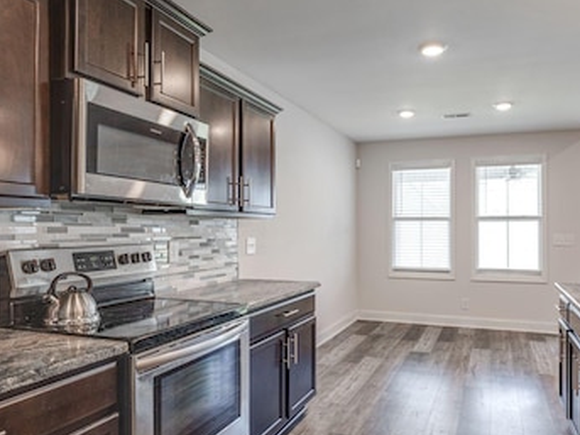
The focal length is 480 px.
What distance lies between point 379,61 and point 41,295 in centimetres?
251

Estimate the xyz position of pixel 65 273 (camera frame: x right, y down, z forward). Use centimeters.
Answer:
(-87, 22, 196)

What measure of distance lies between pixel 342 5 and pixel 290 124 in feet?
6.51

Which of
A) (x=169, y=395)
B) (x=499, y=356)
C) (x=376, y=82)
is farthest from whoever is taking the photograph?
(x=499, y=356)

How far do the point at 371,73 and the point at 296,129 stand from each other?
3.86 feet

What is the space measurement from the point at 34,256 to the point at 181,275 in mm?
1019

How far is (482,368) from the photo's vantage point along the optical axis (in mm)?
4103

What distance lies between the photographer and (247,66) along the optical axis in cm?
355

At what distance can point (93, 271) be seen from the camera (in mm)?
2259

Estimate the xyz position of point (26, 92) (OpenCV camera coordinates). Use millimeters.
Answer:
(-870, -414, 1708)

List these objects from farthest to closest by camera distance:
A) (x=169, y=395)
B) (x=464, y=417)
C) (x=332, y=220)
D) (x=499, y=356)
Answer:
(x=332, y=220) → (x=499, y=356) → (x=464, y=417) → (x=169, y=395)

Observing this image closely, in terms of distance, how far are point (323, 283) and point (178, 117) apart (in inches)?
129

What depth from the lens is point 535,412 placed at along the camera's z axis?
3082 millimetres

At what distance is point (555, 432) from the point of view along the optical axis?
109 inches

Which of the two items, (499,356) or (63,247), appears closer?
(63,247)

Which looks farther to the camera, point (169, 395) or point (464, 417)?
point (464, 417)

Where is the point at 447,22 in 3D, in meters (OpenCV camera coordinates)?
(0.90, -1.09, 2.65)

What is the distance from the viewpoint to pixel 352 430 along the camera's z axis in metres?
2.91

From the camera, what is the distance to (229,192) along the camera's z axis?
282cm

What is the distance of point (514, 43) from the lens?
291 cm

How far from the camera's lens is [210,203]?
8.57ft

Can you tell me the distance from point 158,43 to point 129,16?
17 centimetres

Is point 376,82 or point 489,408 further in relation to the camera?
point 376,82
